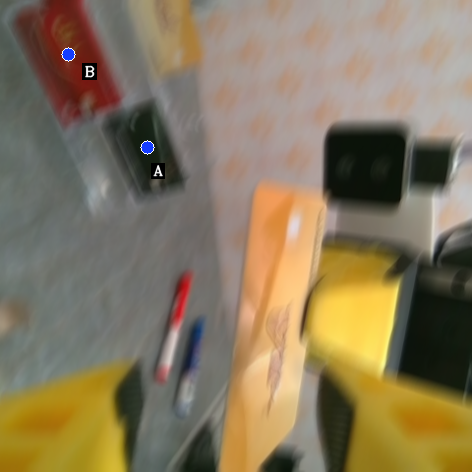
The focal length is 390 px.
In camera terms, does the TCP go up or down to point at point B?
up
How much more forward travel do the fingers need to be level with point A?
about 31.6 centimeters
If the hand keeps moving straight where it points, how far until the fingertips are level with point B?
about 28.5 centimeters
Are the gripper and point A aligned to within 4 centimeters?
no
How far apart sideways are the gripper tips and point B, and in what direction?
left: 13.7 centimeters
